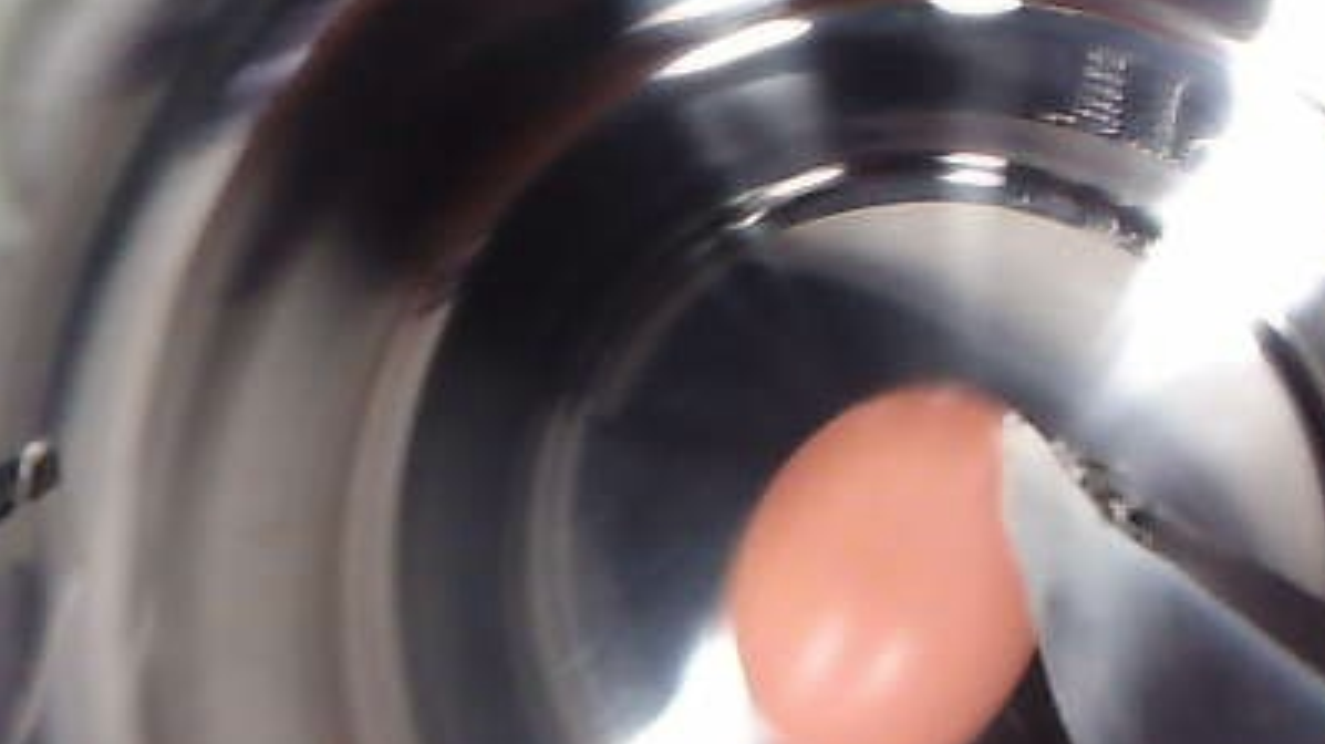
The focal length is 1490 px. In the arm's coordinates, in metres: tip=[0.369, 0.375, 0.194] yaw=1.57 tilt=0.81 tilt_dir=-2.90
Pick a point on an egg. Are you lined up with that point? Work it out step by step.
Egg: pixel (888, 592)
Spot straight below the gripper: (755, 681)
Offset right in the picture ≈ 0.028 m
Offset up in the picture ≈ 0.003 m
Picture right, in the arm's axes = (cos(yaw), sin(yaw)) = (cos(1.57), sin(1.57)) = (0.001, 1.000)
Picture up, in the arm's axes = (-sin(yaw), cos(yaw)) = (-1.000, 0.001)
Move = offset right × picture right + offset up × picture up = 0.028 × (0.001, 1.000) + 0.003 × (-1.000, 0.001) = (-0.003, 0.028) m
New position = tip + move = (0.369, 0.375) + (-0.003, 0.028) = (0.366, 0.403) m
Length of the move = √((-0.003)² + 0.028²) = 0.028 m
Lined up (within 0.02 m)? 0.028 ≥ 0.02, so no
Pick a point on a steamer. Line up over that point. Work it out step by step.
Steamer: pixel (456, 400)
Spot straight below the gripper: (755, 681)
Offset right in the picture ≈ -0.040 m
Offset up in the picture ≈ 0.039 m
Picture right, in the arm's axes = (cos(yaw), sin(yaw)) = (cos(1.57), sin(1.57)) = (0.001, 1.000)
Picture up, in the arm's axes = (-sin(yaw), cos(yaw)) = (-1.000, 0.001)
Move = offset right × picture right + offset up × picture up = -0.040 × (0.001, 1.000) + 0.039 × (-1.000, 0.001) = (-0.039, -0.040) m
New position = tip + move = (0.369, 0.375) + (-0.039, -0.040) = (0.330, 0.335) m
Length of the move = √((-0.039)² + (-0.040)²) = 0.056 m
Lined up to begin with (within 0.02 m)? 0.056 ≥ 0.02, so no
